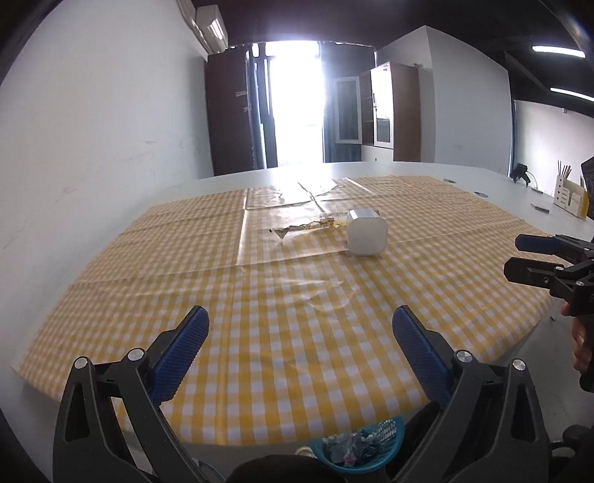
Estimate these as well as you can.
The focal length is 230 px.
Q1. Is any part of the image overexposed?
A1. Yes, the opening at the back of the room is blown out to white.

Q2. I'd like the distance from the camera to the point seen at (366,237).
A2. Around 34.1cm.

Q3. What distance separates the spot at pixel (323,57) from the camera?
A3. Around 257.6cm.

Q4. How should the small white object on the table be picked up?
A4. Grip gently by its sides.

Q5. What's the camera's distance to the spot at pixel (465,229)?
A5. Around 41.9cm.

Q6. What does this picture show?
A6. A gripper's two open fingers face a table with a yellow and white checked cover, on which a small white object and a shiny, clear-and-gold item lie, with cabinets and a bright opening in the background.

